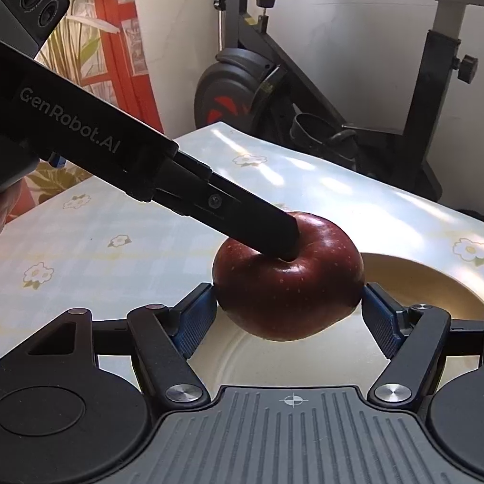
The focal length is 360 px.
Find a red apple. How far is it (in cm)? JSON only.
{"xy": [275, 299], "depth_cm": 11.8}
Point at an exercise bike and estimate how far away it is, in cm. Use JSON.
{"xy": [253, 88], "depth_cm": 93.7}
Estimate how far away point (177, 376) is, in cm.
6.2
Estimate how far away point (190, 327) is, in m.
0.102
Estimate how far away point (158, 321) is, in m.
0.086
